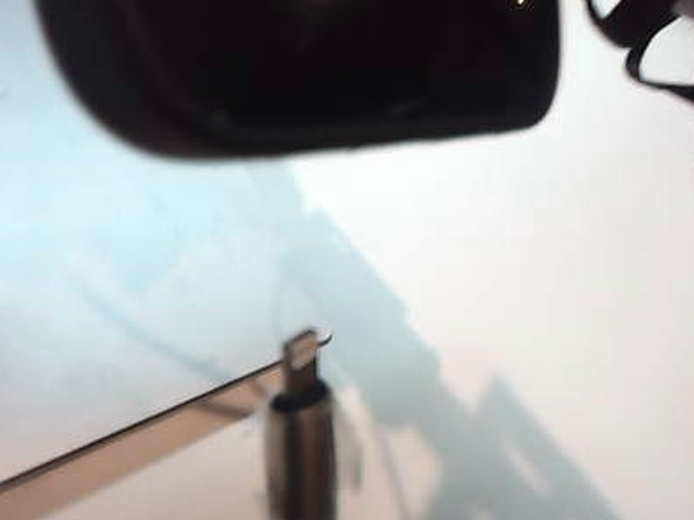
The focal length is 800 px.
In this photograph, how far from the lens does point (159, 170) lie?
28.7cm

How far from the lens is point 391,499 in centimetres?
30.5

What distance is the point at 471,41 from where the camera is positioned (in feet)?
0.314

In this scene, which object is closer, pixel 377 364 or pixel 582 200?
pixel 377 364

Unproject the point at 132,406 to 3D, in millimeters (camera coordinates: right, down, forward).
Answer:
(-62, 43, 236)

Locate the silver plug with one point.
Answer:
(302, 434)

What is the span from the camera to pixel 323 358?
0.319 meters

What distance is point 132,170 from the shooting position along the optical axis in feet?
0.915

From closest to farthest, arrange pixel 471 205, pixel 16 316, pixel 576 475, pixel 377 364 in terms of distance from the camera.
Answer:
pixel 16 316, pixel 377 364, pixel 576 475, pixel 471 205

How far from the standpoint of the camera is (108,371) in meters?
0.236

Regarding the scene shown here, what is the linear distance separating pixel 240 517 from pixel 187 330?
6.3 centimetres

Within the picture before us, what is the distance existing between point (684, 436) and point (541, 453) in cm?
14.6

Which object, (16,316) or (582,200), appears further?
(582,200)

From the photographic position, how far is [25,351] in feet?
0.732

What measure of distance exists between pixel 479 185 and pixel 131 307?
266mm

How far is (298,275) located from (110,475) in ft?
0.333

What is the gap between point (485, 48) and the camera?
9.8 centimetres

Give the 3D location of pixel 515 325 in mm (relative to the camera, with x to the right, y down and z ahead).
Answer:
(89, 34, 419)
